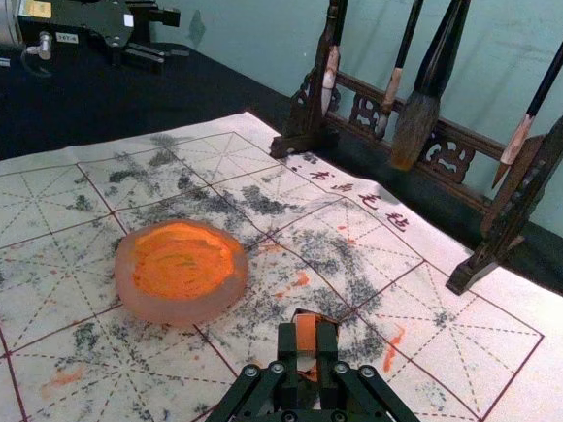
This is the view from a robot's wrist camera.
(1) what depth is point (107, 198) at
(in cm) Leave out the unit.
Solution: 35.2
(2) How far away from the viewer does point (180, 82) sit? (in cm) Leave out the unit.
Solution: 63.5
(3) Under 90 centimetres from the camera, point (177, 85)?
Solution: yes
(4) Camera-to-point (266, 380) range? (in cm) Leave out the unit.
Solution: 12.8
(5) Identify the one closer to the camera: point (390, 161) or point (247, 60).
Solution: point (390, 161)
(6) From this vantage point, how far off is point (96, 276)? (in cm) Leave out the unit.
Solution: 27.8
(7) Measure how far point (96, 276) and point (266, 380) are from each other. (in cm) Leave out the unit.
Solution: 19.8
